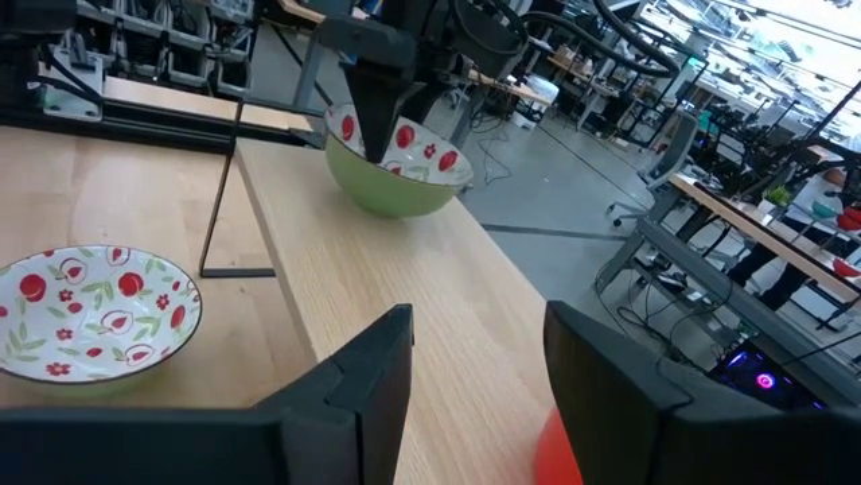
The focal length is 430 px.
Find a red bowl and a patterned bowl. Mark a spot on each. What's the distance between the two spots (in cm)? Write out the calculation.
Red bowl: pixel (848, 271), depth ≈ 196.2 cm
Patterned bowl: pixel (401, 187), depth ≈ 28.5 cm
Difference across the image ≈ 192.8 cm
Depth difference = 196.2 - 28.5 = 167.7 cm
Distance = √(difference across the image² + depth difference²) = √(192.8² + 167.7²) = 255.5 cm
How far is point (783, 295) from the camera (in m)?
2.648
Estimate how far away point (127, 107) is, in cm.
54.0
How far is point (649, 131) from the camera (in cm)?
512.5
